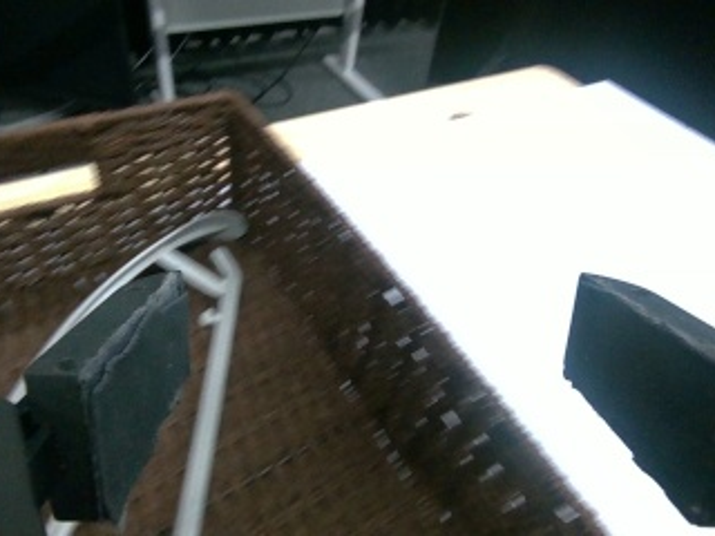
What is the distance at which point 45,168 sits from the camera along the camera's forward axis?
0.276 meters

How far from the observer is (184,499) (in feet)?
0.828

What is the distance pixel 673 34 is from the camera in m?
1.007

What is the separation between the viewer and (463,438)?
22.7cm

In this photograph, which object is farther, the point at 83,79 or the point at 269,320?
the point at 83,79

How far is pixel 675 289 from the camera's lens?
1.427ft

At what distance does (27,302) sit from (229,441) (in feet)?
0.551

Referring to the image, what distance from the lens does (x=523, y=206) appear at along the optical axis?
1.579 feet

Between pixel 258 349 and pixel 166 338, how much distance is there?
24.3 cm

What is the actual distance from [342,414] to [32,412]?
25.2 centimetres

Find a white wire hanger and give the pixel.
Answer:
(217, 345)

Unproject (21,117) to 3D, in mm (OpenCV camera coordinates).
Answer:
(-1034, -464, 1432)

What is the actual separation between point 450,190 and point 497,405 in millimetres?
311

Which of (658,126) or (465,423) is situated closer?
(465,423)

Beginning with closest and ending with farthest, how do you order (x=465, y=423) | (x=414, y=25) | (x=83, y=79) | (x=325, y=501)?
(x=465, y=423), (x=325, y=501), (x=83, y=79), (x=414, y=25)

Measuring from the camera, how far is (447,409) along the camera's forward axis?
23.0 centimetres

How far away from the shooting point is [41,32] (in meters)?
1.248

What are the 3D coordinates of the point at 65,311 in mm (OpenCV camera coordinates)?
(-195, 29, 314)
